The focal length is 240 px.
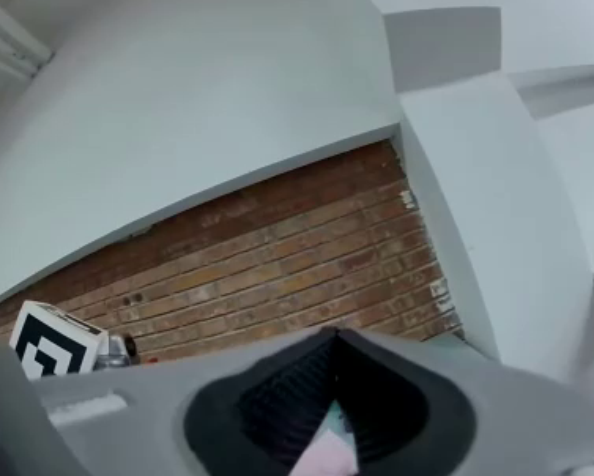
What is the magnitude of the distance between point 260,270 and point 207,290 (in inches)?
8.07

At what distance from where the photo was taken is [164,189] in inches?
27.36

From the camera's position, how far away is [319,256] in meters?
0.745

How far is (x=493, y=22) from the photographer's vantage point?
37.6 cm

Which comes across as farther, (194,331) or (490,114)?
(194,331)

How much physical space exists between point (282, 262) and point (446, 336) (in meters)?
0.567

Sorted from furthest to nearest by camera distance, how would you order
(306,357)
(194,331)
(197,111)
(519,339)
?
(194,331)
(197,111)
(519,339)
(306,357)

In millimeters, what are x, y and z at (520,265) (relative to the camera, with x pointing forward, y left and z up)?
(458, -567, -88)

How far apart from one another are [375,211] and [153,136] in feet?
2.558

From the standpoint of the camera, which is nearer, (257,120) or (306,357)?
(306,357)

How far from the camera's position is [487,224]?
1.584ft

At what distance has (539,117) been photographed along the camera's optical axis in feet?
1.974

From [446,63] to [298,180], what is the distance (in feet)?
1.885

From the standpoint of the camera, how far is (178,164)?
2.267 ft

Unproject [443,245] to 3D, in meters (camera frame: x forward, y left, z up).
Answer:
(0.613, -0.421, -0.028)

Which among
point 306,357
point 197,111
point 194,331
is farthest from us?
point 194,331

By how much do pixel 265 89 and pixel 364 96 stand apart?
30.8cm

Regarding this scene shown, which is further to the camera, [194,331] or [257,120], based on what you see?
[194,331]

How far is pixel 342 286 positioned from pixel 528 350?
57.2cm

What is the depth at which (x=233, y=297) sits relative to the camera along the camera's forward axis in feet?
2.574

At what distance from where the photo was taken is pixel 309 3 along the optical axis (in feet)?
2.152

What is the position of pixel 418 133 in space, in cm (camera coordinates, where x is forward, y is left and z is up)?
(52.6, -30.9, 26.9)

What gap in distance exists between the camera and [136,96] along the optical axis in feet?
2.450
